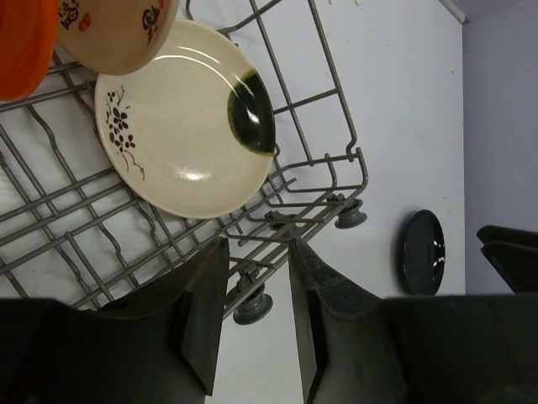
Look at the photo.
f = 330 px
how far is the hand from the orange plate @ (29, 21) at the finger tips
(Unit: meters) 0.127 m.
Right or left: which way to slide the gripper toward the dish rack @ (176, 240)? Left.
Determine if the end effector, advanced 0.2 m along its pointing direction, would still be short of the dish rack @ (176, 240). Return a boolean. False
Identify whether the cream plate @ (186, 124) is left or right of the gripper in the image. Left.
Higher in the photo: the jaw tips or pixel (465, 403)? The jaw tips.
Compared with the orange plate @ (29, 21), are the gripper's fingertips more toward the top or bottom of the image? Bottom.
